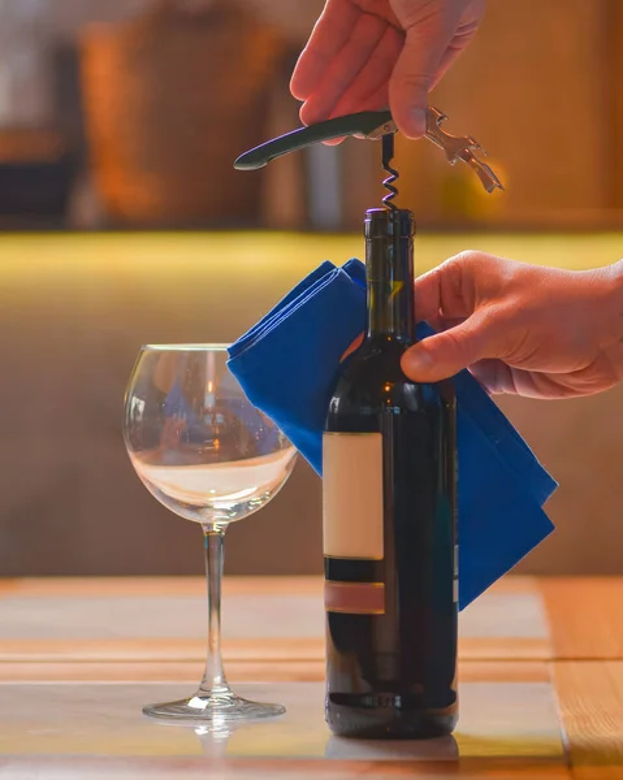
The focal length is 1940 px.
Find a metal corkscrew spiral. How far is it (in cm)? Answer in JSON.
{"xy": [390, 170], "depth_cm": 111.7}
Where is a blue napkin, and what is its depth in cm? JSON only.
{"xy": [483, 429], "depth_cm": 113.6}
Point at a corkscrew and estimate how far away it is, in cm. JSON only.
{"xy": [375, 133], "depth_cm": 113.1}
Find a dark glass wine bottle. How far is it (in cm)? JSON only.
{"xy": [389, 520], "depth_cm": 104.8}
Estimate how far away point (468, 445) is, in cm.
112.6
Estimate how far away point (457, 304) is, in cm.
128.9
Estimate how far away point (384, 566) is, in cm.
104.6
